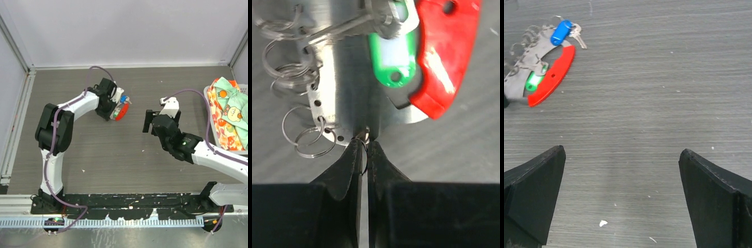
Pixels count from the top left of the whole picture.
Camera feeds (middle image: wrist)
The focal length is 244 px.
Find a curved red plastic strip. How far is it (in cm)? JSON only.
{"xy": [444, 45], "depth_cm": 11.5}
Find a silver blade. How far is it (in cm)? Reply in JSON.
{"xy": [340, 29], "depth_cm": 11.5}
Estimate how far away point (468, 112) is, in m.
0.136
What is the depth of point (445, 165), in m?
0.154
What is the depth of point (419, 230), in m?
0.031
